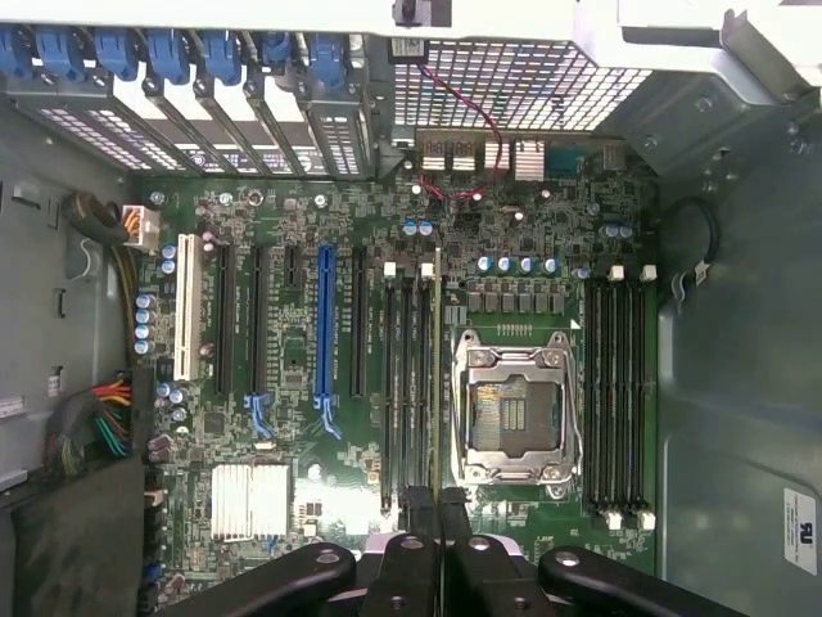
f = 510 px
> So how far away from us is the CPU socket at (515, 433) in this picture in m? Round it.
0.31m
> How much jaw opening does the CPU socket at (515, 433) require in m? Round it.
0.08m
